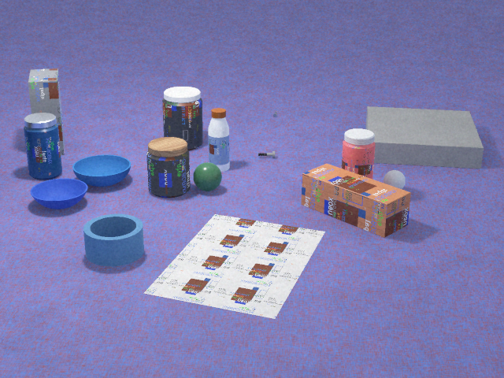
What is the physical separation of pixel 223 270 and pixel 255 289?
78 millimetres

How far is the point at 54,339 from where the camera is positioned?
1.096 m

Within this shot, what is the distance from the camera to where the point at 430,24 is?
3000mm

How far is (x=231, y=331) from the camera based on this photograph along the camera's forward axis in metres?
1.118

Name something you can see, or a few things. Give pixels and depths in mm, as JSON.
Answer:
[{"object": "bowl", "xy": [101, 168], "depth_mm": 1635}, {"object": "jar", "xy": [183, 115], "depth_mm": 1723}]

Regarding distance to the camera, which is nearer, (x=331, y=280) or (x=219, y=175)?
(x=331, y=280)

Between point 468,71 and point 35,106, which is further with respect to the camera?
point 468,71

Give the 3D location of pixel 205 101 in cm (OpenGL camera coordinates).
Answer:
(-12.4, 23.3, -210.1)

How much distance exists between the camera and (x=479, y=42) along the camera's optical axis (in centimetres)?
274.6

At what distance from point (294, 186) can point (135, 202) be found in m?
0.320

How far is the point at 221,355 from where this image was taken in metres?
1.065

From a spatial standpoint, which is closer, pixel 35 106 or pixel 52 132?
pixel 52 132

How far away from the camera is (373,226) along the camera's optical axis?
1.394m

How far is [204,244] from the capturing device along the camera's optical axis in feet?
4.450

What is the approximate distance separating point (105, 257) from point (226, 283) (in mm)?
204

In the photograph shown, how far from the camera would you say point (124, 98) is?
6.961ft

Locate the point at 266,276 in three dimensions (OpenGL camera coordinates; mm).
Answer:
(23, -139, -1258)

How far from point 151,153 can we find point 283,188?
0.889 feet
